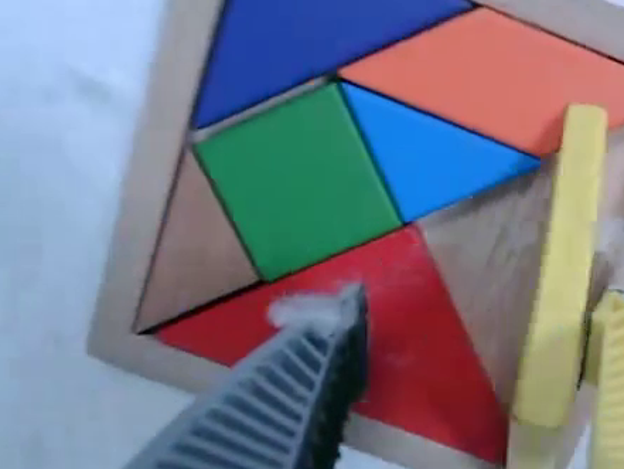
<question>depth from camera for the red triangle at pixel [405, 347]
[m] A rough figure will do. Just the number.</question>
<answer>0.16</answer>
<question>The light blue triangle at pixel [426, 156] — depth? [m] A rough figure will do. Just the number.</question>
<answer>0.15</answer>
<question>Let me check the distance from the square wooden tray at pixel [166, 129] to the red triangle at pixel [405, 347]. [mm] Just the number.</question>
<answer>78</answer>
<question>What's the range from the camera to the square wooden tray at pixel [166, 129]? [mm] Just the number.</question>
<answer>151</answer>
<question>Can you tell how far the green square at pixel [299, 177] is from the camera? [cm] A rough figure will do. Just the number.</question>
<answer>15</answer>
